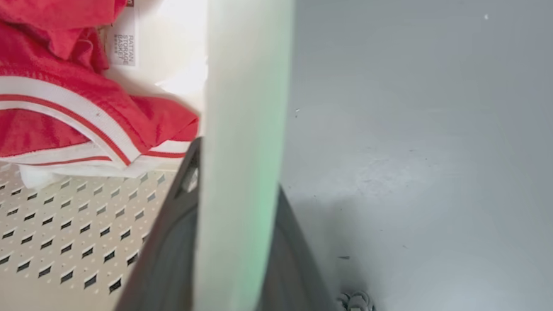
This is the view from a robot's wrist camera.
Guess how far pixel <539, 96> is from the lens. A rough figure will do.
roughly 27 cm
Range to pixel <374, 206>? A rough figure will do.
roughly 34 cm
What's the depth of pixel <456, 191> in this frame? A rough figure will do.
roughly 32 cm
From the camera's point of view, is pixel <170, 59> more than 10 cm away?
yes
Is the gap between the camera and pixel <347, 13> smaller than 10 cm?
no
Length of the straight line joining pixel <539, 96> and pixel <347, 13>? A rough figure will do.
roughly 15 cm
